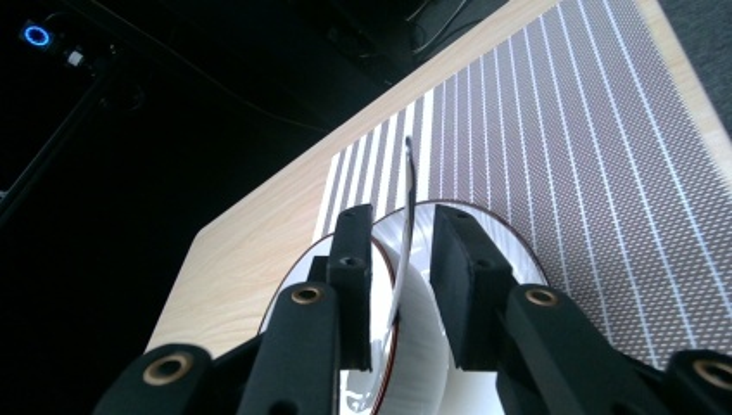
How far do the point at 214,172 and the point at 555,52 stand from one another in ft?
4.704

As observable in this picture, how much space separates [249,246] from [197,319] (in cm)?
13.5

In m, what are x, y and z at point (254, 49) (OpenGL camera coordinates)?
(-0.424, 0.604, -1.431)

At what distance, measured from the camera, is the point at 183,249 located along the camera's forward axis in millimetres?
1335

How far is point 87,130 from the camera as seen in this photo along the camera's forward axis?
120.0 centimetres

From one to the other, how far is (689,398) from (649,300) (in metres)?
0.119

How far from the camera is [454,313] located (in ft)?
0.274

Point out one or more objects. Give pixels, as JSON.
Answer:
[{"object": "thin spoon handle", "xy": [411, 196]}]

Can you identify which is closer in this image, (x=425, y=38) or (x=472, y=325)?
(x=472, y=325)

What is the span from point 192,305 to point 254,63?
1.136 meters

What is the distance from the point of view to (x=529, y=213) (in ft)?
0.683

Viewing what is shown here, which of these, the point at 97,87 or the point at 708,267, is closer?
the point at 708,267

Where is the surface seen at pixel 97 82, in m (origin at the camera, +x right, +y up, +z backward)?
(-0.887, 0.414, -1.233)

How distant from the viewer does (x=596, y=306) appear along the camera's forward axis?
0.528 ft

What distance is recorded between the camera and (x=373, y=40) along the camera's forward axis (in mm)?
1682

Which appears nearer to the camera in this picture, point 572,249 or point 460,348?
point 460,348

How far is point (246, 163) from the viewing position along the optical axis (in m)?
1.596

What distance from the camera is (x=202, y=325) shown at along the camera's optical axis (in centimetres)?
50.8
